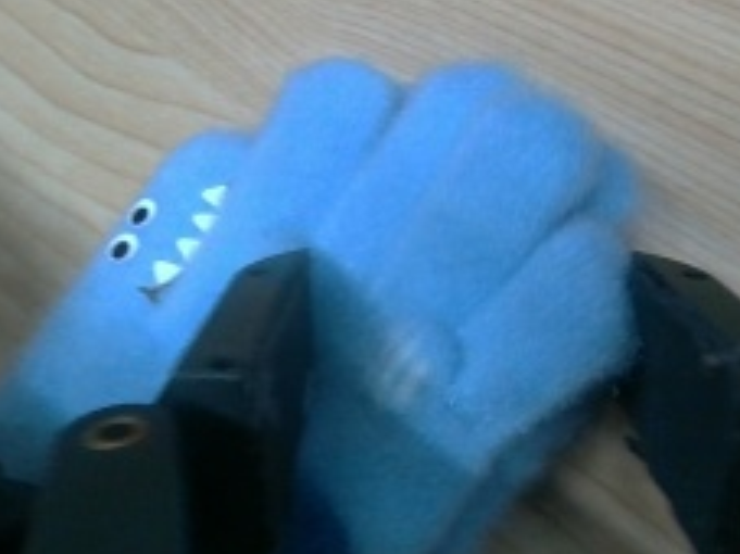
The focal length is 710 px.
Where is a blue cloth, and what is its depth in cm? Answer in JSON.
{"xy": [448, 190], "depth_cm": 9.0}
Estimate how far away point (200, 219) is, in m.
0.101
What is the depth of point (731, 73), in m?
0.127
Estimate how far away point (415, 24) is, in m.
0.143
